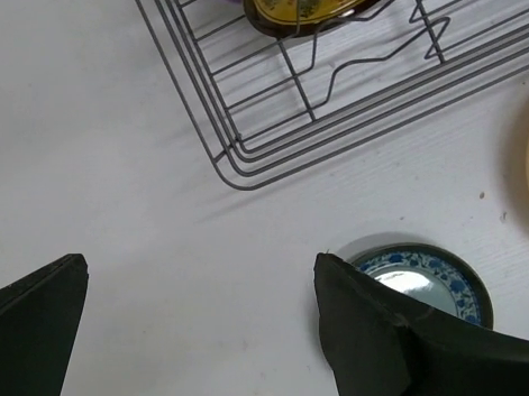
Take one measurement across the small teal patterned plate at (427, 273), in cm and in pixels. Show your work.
Real size ≈ 11.0 cm
Edge pixels: (374, 250), (490, 301)
Apparent size = √((490 - 374)² + (301 - 250)²) = 127 px
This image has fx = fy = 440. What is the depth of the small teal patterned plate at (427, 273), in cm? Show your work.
Distance = focal length × real size / apparent size = 440 × 11.0 / 127 = 38.1 cm
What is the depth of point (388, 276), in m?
0.396
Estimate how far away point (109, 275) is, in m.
0.417
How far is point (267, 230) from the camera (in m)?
0.400
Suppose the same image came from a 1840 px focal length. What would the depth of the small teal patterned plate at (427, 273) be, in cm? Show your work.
Distance = focal length × real size / apparent size = 1840 × 11.0 / 127 = 159.4 cm
